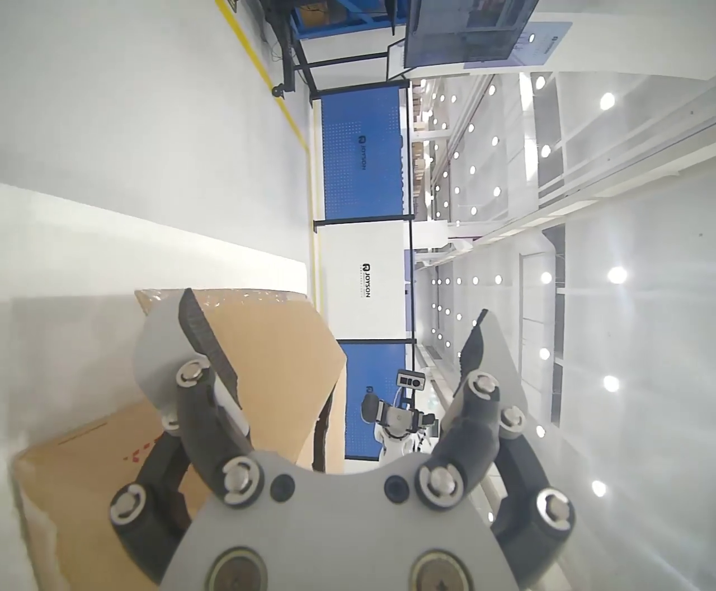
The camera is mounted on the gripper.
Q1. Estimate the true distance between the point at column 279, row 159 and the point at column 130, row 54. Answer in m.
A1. My estimate is 1.375 meters.

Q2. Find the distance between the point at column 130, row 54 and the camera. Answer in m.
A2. About 0.810 meters from the camera.

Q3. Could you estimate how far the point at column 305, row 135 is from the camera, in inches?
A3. I'd estimate 111.2 inches.

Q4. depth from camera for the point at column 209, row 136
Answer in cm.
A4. I'd say 125.0 centimeters.

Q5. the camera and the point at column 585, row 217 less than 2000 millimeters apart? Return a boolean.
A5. false

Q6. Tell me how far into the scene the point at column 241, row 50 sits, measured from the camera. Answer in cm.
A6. 153.8 centimeters.

